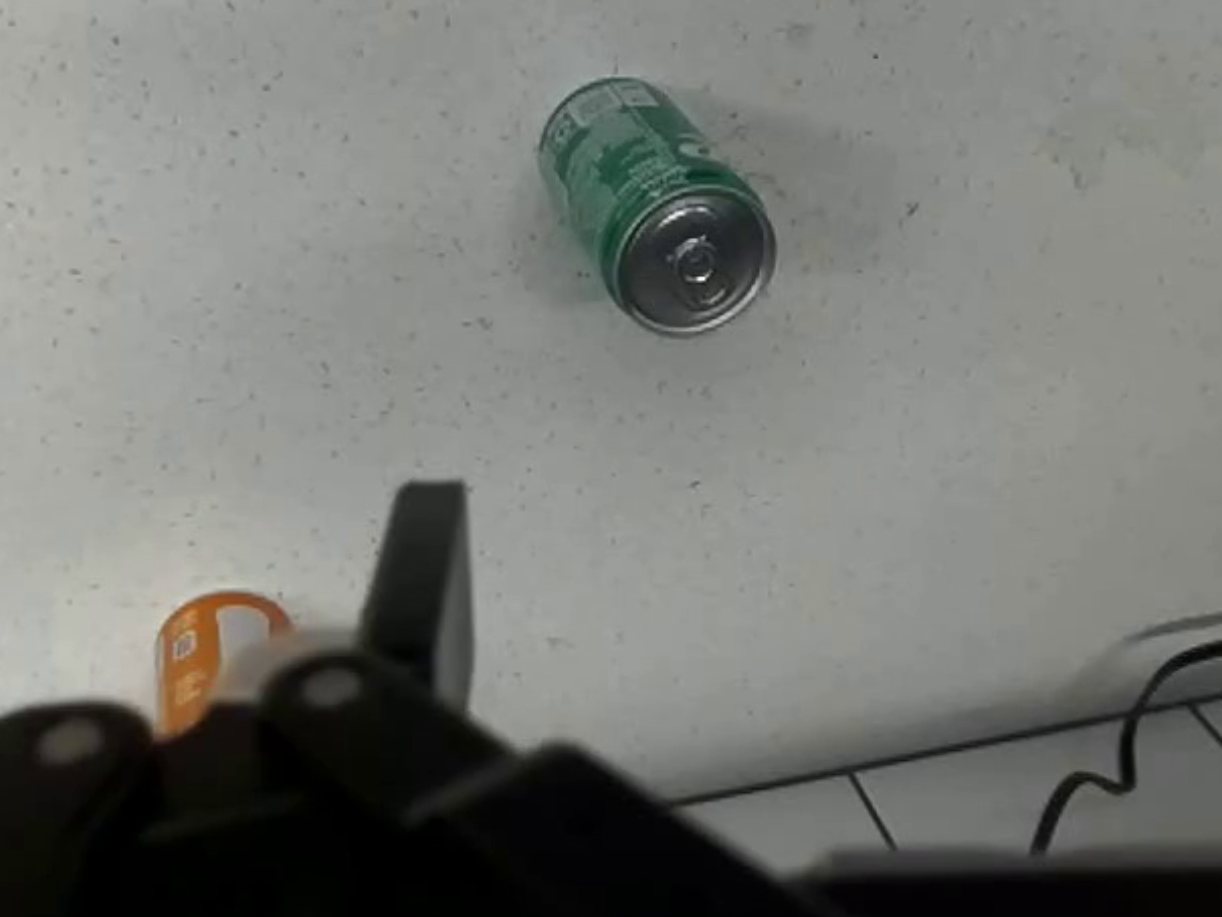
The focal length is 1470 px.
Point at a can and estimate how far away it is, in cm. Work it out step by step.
Pixel: (655, 200)
Endpoints: (590, 259), (714, 153)
Apparent size = √((714 − 590)² + (259 − 153)²) = 163 px
True size ≈ 5.2 cm
Distance = focal length × true size / apparent size = 1470 × 5.2 / 163 = 46.9 cm
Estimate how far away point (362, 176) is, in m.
0.53
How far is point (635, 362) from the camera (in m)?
0.61
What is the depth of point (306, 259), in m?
0.55
